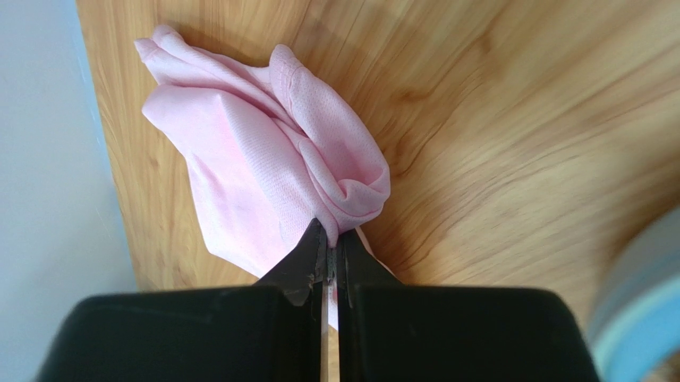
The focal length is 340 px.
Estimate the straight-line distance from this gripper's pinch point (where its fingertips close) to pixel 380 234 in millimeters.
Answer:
77

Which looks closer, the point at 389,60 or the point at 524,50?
the point at 524,50

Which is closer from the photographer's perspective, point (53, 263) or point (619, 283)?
point (619, 283)

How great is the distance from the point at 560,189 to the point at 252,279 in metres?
0.32

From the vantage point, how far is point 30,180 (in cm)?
40.4

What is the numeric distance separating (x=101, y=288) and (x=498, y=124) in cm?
80.5

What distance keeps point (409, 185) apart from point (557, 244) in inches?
2.88

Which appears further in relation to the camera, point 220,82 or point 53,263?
point 53,263

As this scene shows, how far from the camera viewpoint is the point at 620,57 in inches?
4.24

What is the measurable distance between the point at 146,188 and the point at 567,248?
43.2cm

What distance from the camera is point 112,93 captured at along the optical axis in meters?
0.33

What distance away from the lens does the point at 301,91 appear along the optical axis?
0.15m

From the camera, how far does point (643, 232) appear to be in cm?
13.0

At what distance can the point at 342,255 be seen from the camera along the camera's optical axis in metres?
0.10

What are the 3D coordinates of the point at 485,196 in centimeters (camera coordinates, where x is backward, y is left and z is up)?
(-16.2, -7.1, -0.3)

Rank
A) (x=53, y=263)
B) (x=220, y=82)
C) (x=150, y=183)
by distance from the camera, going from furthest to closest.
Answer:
(x=53, y=263) > (x=150, y=183) > (x=220, y=82)

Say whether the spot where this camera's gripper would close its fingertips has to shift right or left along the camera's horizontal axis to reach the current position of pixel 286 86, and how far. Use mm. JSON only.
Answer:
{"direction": "left", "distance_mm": 22}

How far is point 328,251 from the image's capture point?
0.362 ft

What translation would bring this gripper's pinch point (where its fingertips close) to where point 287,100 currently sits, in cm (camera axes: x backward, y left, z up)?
(-0.8, 2.2, 5.8)

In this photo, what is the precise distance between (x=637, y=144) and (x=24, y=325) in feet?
2.66

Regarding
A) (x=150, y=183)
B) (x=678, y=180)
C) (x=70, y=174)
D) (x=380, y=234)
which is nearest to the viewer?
(x=678, y=180)

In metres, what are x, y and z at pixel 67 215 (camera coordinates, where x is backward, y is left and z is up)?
(-0.486, 0.384, -0.037)

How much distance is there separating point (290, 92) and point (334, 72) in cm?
3.2

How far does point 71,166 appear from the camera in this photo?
1.415 ft

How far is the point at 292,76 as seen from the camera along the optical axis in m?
0.15

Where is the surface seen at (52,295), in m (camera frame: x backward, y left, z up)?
(-0.581, 0.486, -0.181)

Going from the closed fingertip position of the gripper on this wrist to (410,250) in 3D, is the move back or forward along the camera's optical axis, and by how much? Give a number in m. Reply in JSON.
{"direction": "forward", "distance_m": 0.062}
